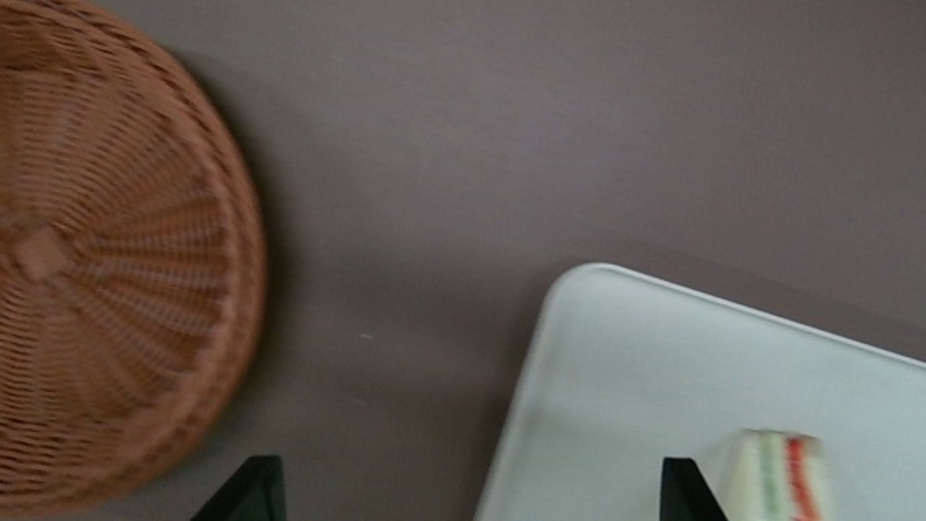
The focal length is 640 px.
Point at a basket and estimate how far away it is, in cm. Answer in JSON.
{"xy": [91, 252], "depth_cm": 38.2}
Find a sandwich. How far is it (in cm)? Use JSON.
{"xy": [782, 492], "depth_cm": 38.6}
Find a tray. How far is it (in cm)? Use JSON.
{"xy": [653, 399], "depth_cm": 41.1}
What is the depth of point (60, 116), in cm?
37.6
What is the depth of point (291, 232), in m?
0.396
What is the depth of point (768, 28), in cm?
38.9
